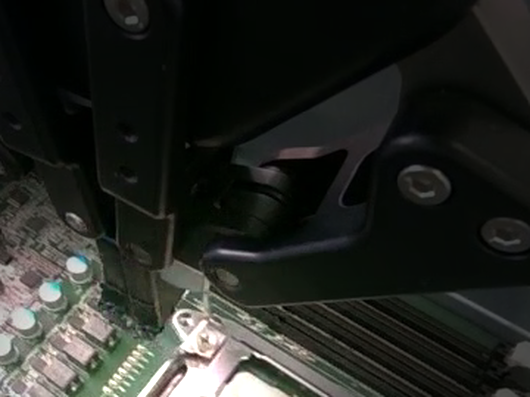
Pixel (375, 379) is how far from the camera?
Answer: I'd say 20.5 cm.
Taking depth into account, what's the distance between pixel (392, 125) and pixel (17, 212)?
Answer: Best guess: 19.6 cm.
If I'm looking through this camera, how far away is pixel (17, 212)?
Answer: The depth is 23.2 cm.
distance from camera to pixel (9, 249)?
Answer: I'd estimate 22.0 cm.
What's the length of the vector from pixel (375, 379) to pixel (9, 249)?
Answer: Around 14.7 cm, point to point.
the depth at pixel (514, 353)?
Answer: 20.4 cm from the camera.
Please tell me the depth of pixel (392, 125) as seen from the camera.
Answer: 7.7 cm from the camera.
